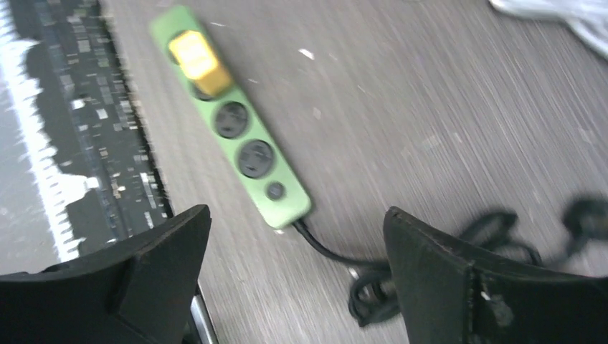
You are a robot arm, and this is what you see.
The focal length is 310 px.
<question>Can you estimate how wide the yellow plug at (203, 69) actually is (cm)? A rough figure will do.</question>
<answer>3 cm</answer>
